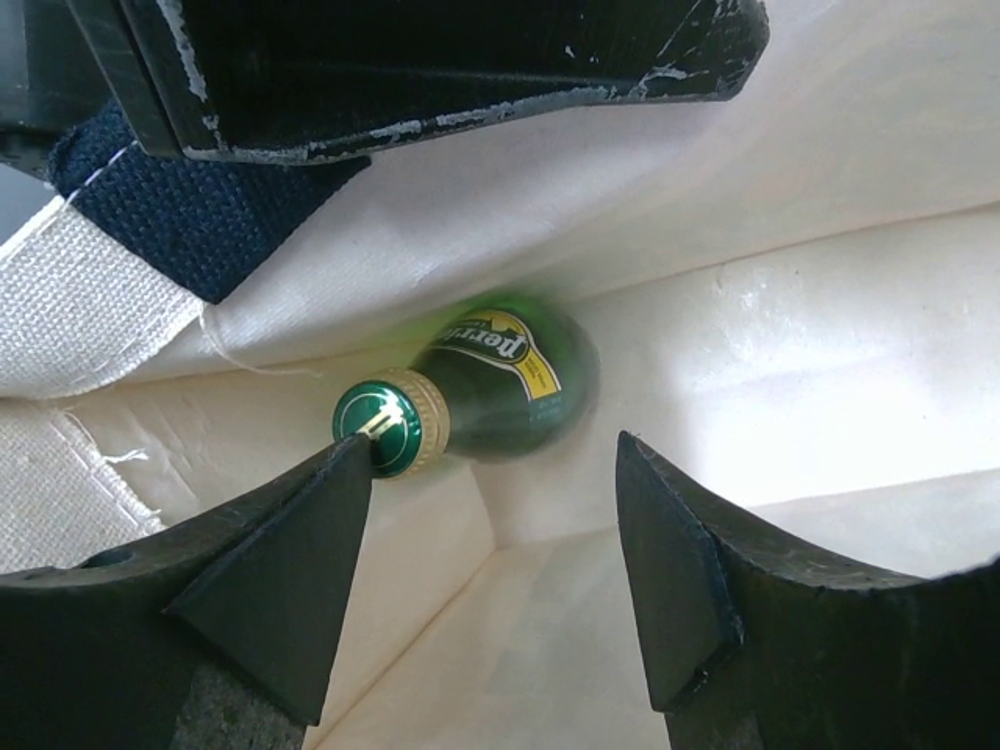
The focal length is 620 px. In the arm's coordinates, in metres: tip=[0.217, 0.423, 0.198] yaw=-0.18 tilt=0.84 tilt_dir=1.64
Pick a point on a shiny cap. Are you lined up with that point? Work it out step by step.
Shiny cap: at (397, 407)
Where the gripper would land, going straight down: (559, 406)
Gap right in the image: about -0.023 m
Gap up in the image: about 0.009 m
Image right, in the arm's axes = (cos(yaw), sin(yaw)) = (cos(-0.18), sin(-0.18)) = (0.984, -0.179)
Image up, in the arm's axes = (-sin(yaw), cos(yaw)) = (0.179, 0.984)
Move = gap right * image right + gap up * image up = -0.023 * (0.984, -0.179) + 0.009 * (0.179, 0.984) = (-0.021, 0.013) m
New position = tip + move = (0.217, 0.423) + (-0.021, 0.013) = (0.196, 0.436) m
Distance to move = sqrt((-0.021)^2 + 0.013^2) = 0.025 m
Lined up (within 0.02 m)? 0.025 >= 0.02, so no
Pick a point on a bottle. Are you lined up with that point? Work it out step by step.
Bottle: at (505, 378)
Where the gripper would land, going straight down: (559, 406)
Gap right in the image: about -0.012 m
Gap up in the image: about 0.012 m
Image right, in the arm's axes = (cos(yaw), sin(yaw)) = (cos(-0.18), sin(-0.18)) = (0.984, -0.179)
Image up, in the arm's axes = (-sin(yaw), cos(yaw)) = (0.179, 0.984)
Move = gap right * image right + gap up * image up = -0.012 * (0.984, -0.179) + 0.012 * (0.179, 0.984) = (-0.010, 0.014) m
New position = tip + move = (0.217, 0.423) + (-0.010, 0.014) = (0.207, 0.437) m
Distance to move = sqrt((-0.010)^2 + 0.014^2) = 0.017 m
Lined up (within 0.02 m)? 0.017 < 0.02, so yes
